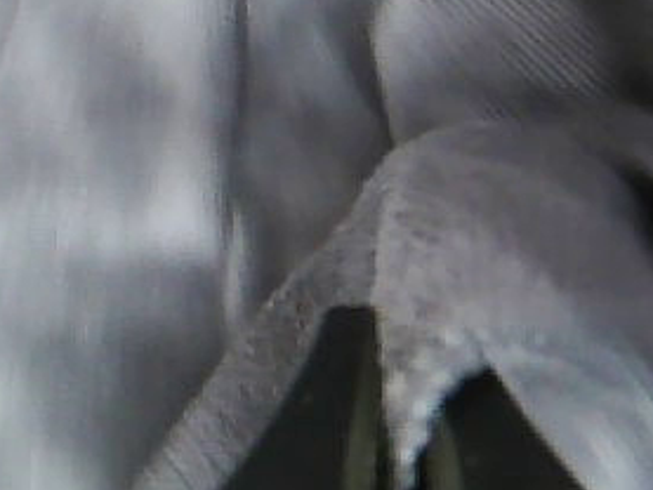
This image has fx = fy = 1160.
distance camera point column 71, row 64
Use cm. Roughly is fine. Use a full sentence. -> In camera coordinates, point column 71, row 64 has a depth of 20 cm.
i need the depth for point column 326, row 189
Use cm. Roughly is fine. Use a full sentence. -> Along the camera's viewing axis, point column 326, row 189 is 20 cm out.
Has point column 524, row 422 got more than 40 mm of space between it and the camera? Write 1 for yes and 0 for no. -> 1
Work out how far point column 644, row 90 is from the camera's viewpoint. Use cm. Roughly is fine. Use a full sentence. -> The z-distance from the camera to point column 644, row 90 is 17 cm.
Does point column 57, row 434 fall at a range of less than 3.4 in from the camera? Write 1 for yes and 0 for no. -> 0
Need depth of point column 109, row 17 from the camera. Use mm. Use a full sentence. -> The z-distance from the camera to point column 109, row 17 is 193 mm.
